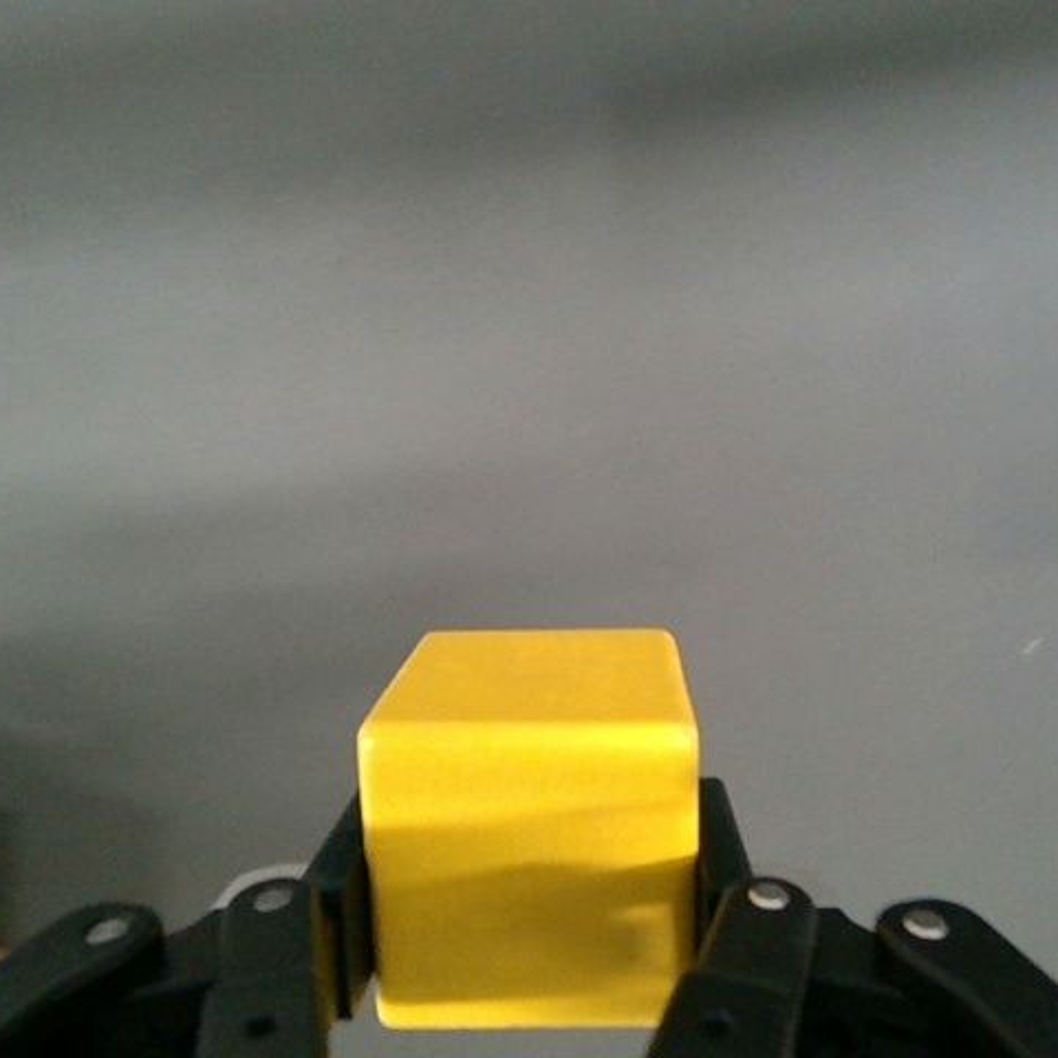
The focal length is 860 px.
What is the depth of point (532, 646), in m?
0.158
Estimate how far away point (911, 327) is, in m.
0.440
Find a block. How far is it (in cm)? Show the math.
Location: (527, 759)
Endpoints: (364, 828), (697, 828)
Apparent size = 697 - 364 = 333 px
Physical size: about 4.8 cm
Depth = focal length * physical size / apparent size = 860 * 4.8 / 333 = 12.4 cm
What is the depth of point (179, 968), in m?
0.109
